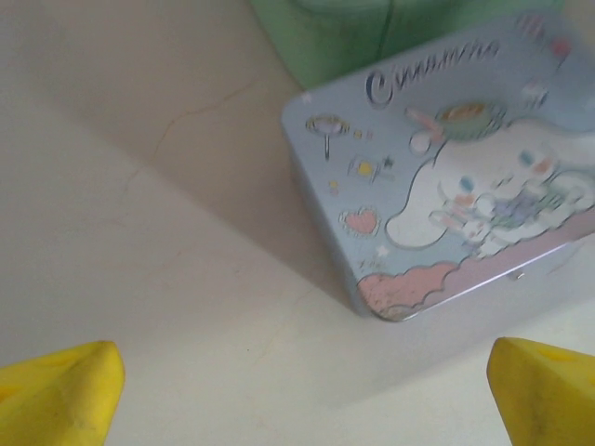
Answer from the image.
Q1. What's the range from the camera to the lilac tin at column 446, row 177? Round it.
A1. 0.18 metres.

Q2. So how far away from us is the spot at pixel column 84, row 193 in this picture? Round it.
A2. 0.27 metres.

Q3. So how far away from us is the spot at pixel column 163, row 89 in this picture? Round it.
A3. 0.29 metres.

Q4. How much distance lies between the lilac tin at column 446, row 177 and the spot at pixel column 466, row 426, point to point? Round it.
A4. 0.15 metres.

